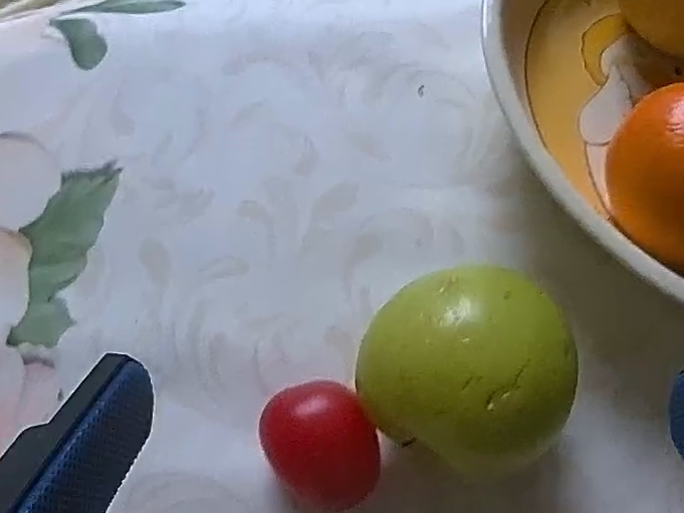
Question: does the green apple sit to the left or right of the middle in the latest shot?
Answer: right

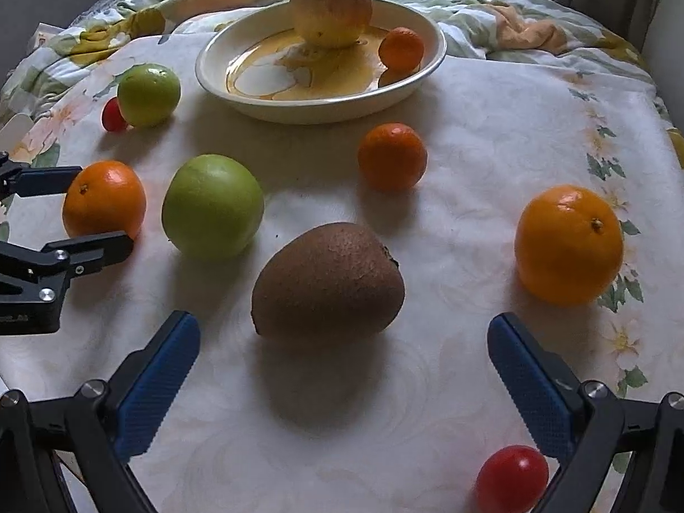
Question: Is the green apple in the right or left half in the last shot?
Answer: left

